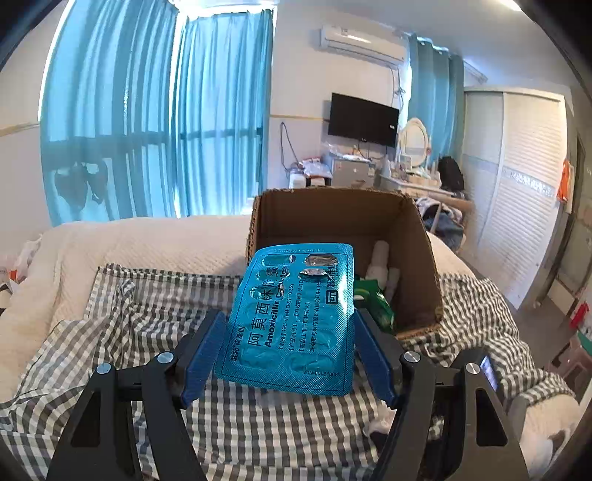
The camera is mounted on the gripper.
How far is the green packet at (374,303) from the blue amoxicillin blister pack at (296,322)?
21.1 cm
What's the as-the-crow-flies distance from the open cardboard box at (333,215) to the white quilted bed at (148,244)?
42.4 cm
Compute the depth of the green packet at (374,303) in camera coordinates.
28.7 cm
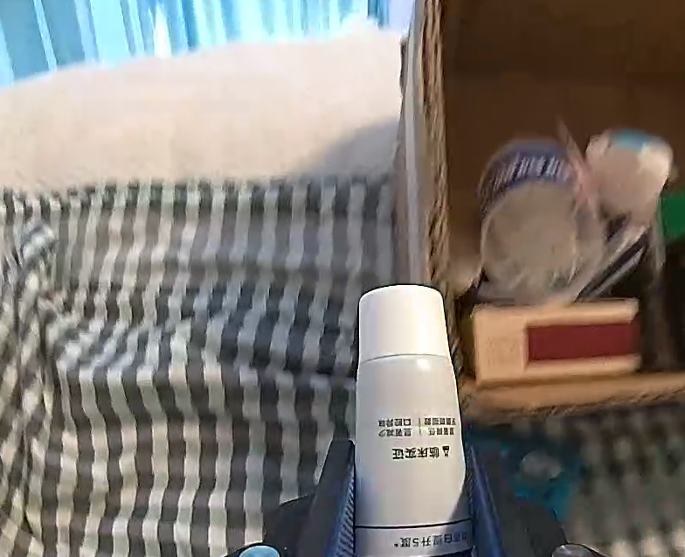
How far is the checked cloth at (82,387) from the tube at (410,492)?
22.7 cm
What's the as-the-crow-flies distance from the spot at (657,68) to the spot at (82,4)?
162.6 cm
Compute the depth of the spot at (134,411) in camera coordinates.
26.9 cm
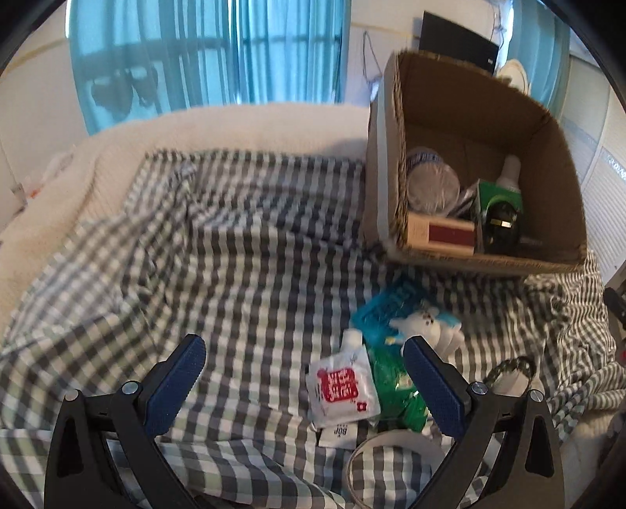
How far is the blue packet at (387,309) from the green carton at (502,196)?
19.7 cm
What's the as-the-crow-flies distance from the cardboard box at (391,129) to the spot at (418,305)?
18.0 cm
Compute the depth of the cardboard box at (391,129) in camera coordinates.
16.4 cm
